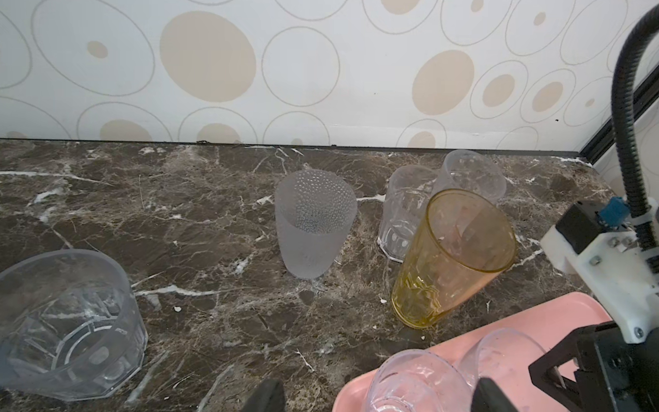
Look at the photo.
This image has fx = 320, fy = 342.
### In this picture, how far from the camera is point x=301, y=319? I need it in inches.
approx. 13.3 inches

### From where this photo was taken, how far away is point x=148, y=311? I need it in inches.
approx. 12.9 inches

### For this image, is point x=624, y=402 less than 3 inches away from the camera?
no

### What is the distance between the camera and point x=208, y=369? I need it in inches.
approx. 11.9 inches

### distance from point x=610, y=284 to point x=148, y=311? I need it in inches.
approx. 15.0 inches

